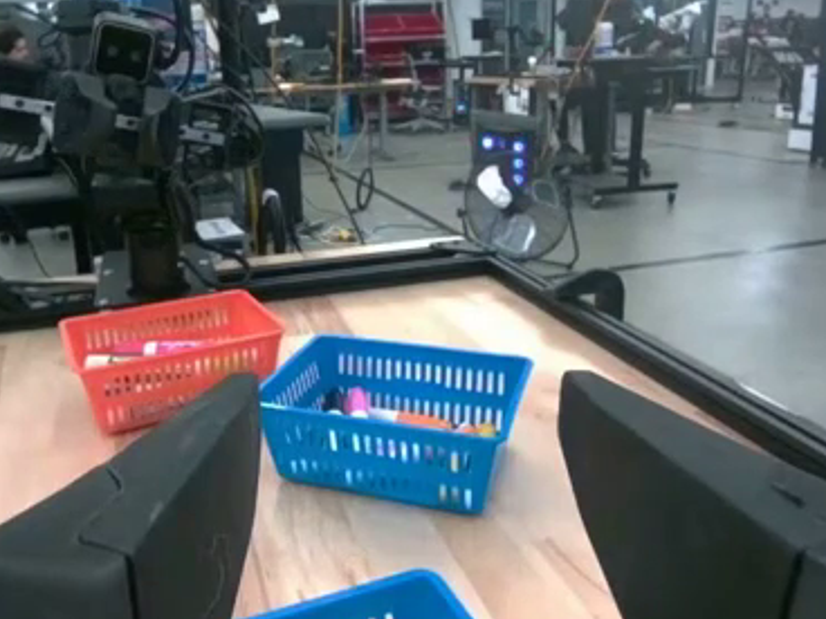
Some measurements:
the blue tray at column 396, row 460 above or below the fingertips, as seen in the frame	below
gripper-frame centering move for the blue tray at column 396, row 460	right by 1.9 cm, then down by 18.4 cm
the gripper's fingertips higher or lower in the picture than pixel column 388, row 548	higher
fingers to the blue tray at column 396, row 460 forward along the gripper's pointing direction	24.5 cm
